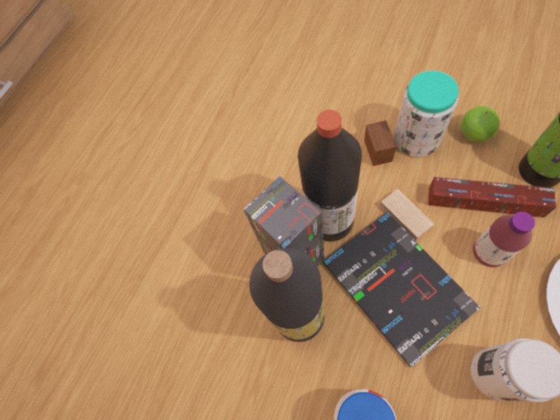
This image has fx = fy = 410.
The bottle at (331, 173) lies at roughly 53.2 centimeters from the camera.
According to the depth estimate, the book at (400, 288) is 68.9 centimeters from the camera.
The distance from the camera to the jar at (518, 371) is 50.2 centimeters.
